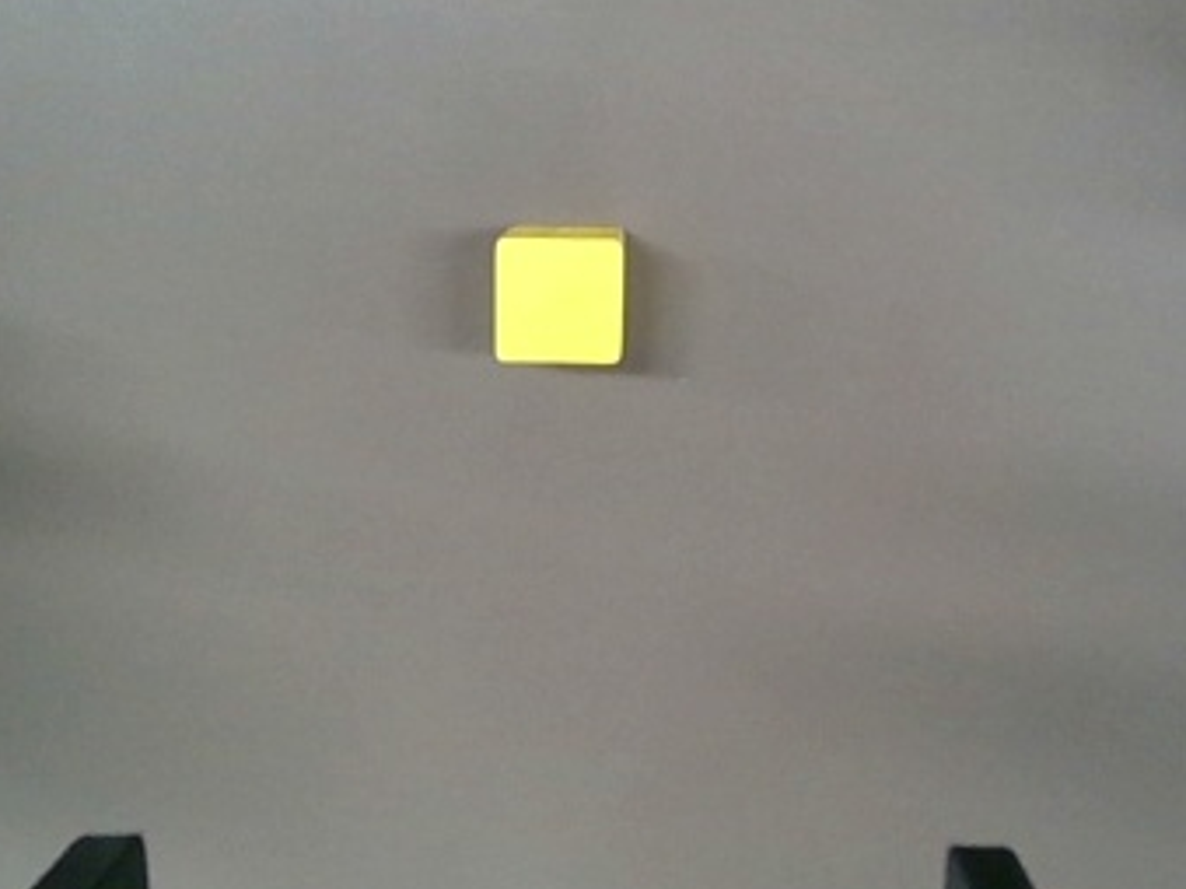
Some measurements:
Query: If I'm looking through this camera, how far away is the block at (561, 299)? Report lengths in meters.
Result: Approximately 0.529 m.
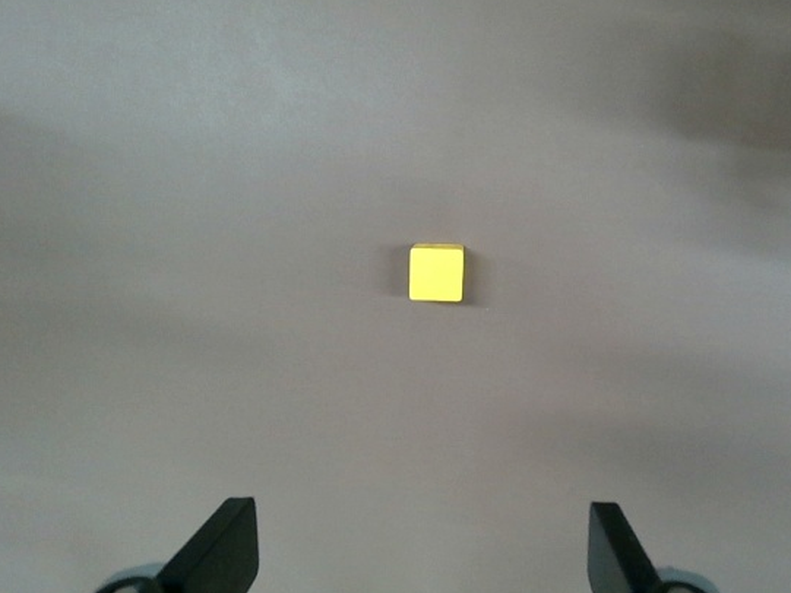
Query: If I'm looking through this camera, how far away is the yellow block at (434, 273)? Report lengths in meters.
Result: Approximately 0.530 m.
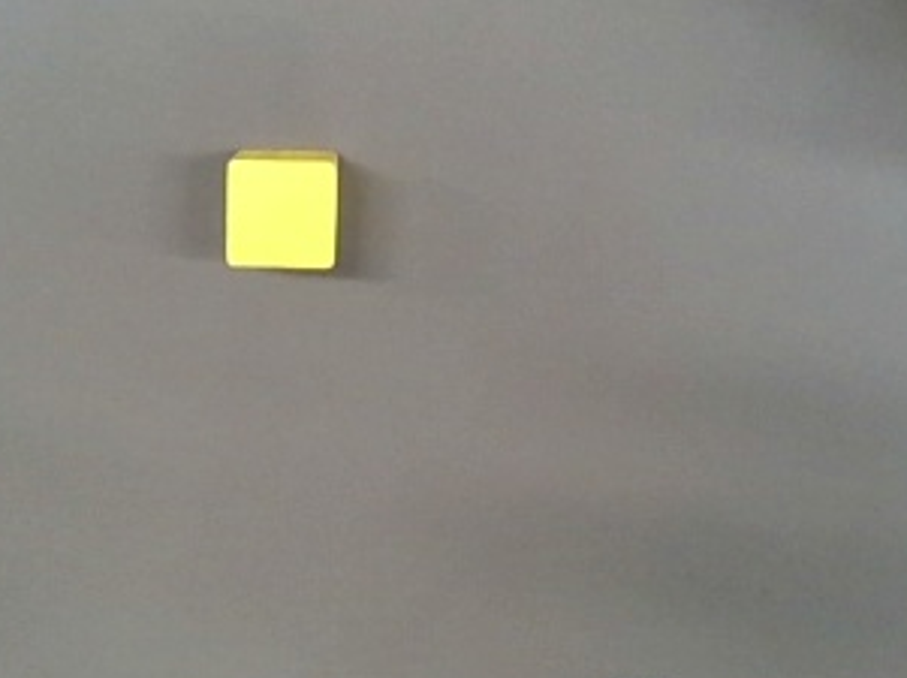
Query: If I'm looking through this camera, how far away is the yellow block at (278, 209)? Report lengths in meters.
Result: Approximately 0.529 m.
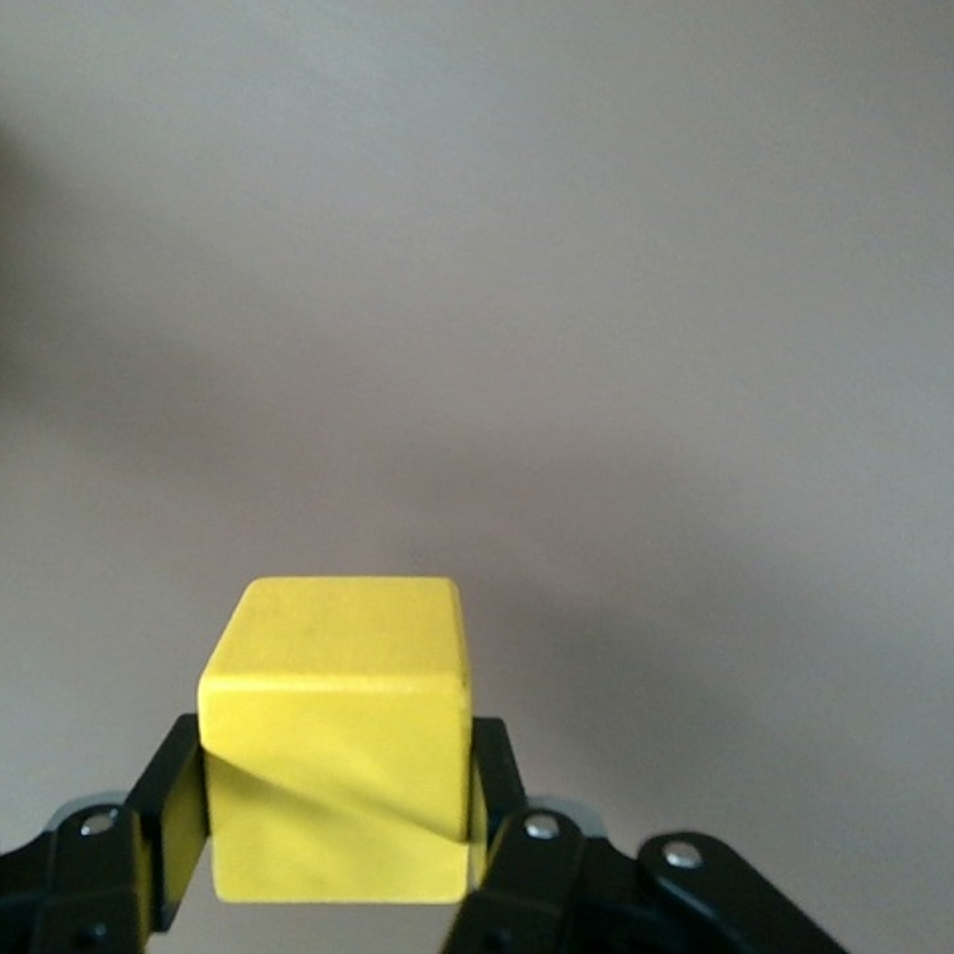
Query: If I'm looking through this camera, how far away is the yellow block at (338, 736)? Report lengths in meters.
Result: Approximately 0.139 m.
